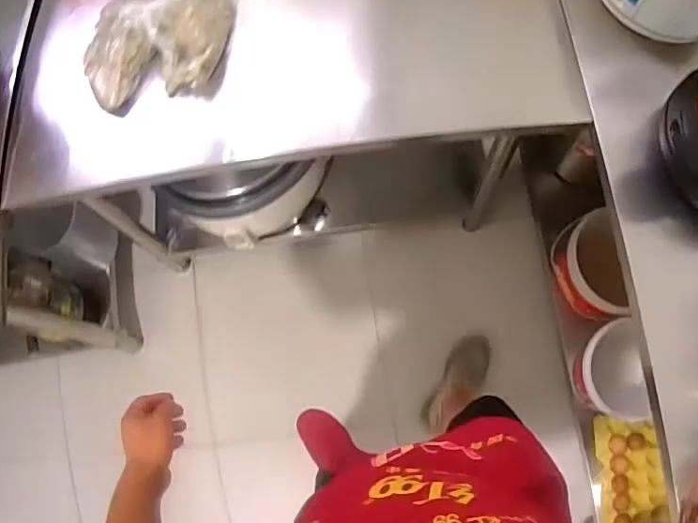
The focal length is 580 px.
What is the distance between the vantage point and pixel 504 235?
1.536 m

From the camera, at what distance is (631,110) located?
31.33 inches

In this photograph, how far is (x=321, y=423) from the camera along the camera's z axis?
32.70 inches

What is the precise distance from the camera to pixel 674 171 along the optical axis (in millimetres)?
736

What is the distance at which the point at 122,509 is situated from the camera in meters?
0.539

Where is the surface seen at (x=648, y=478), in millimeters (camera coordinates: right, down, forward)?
(686, 531, 1170)

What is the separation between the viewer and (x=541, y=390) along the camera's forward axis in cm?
145.9

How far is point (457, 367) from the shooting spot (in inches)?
55.58

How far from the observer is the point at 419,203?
1.525 meters

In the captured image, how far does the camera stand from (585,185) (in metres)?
1.387

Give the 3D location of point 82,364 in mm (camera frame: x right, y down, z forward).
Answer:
(-811, 287, 1559)

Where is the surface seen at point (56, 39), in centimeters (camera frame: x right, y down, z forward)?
(-77.1, -52.7, 123.3)
